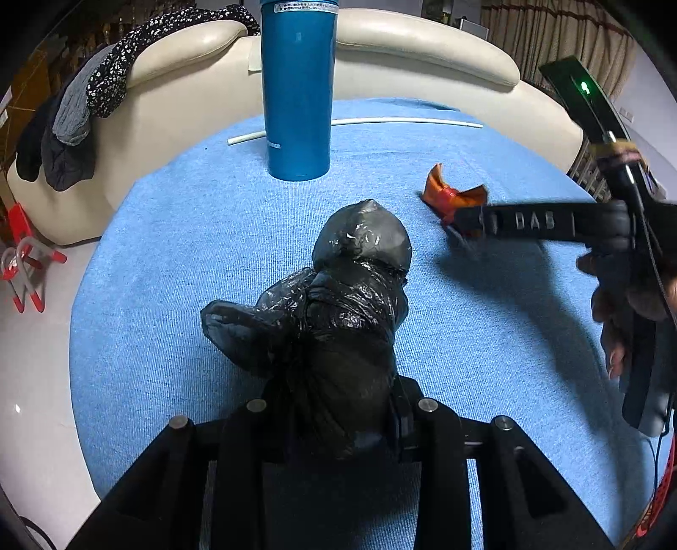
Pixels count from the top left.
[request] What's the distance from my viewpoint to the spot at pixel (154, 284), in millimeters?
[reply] 137mm
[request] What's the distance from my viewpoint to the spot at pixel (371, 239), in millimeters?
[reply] 102mm
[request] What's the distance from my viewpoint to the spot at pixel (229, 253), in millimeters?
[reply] 155mm
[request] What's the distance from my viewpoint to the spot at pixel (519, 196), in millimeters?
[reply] 240mm
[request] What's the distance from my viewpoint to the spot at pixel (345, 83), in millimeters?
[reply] 482mm
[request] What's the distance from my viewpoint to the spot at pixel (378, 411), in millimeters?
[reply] 79mm
